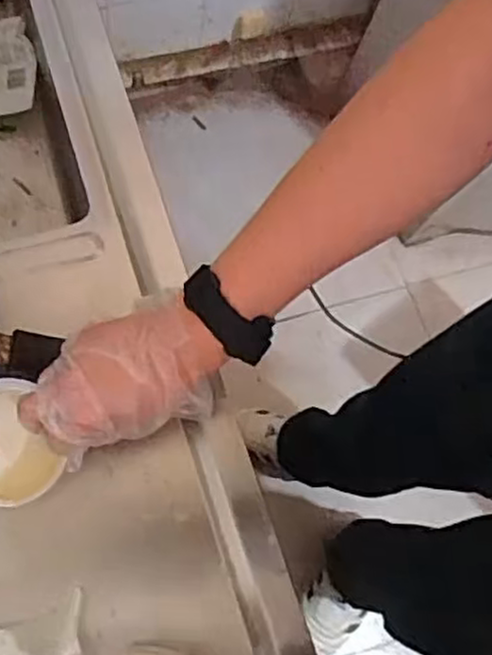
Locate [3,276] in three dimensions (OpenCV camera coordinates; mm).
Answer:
(-211, -45, 583)

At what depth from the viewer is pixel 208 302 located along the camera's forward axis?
1.495 feet

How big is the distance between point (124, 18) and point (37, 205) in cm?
60.9

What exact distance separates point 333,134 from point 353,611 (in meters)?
0.987

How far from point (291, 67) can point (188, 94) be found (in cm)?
22.7

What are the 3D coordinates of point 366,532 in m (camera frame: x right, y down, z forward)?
(0.191, 0.339, 1.254)

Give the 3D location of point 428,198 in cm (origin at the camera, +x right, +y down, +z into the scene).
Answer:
(9.9, -7.4, 41.3)

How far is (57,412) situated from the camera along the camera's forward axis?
0.459 meters

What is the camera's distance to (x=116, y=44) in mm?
1334

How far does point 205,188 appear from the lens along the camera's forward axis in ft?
5.365

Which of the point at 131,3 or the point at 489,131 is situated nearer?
the point at 489,131

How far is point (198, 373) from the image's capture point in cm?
47.1

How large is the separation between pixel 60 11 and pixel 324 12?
2.986 feet

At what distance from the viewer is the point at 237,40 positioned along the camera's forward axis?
1.401 meters

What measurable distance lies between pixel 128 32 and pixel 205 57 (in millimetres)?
162

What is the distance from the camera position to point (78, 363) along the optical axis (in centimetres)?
46.6

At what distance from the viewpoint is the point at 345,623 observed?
122.7 cm

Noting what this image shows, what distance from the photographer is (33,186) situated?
855mm

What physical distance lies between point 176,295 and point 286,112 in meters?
1.236
